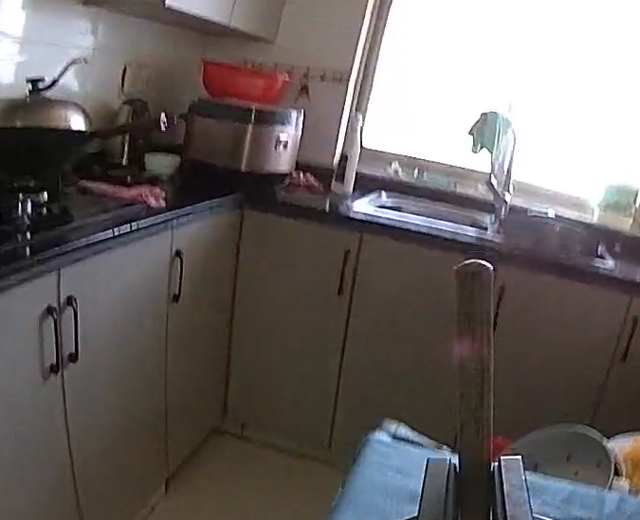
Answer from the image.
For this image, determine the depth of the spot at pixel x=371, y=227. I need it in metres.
~1.51 meters

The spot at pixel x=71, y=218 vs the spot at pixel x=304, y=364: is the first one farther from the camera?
Nope

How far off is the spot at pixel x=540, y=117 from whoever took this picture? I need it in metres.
~1.89 meters

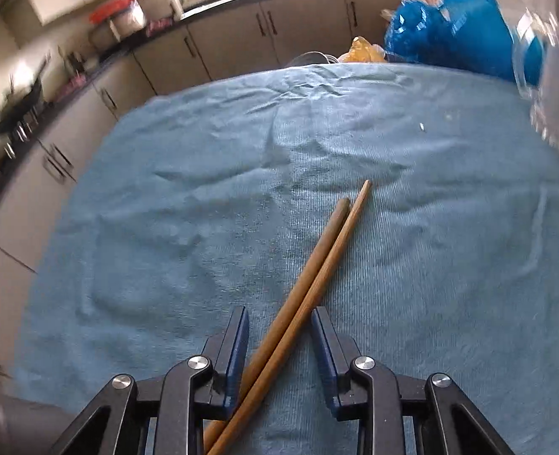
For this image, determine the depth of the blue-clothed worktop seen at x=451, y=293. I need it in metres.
~0.12 meters

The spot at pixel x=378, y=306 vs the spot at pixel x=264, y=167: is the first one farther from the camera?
Nope

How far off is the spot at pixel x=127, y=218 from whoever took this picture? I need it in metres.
~0.20 meters

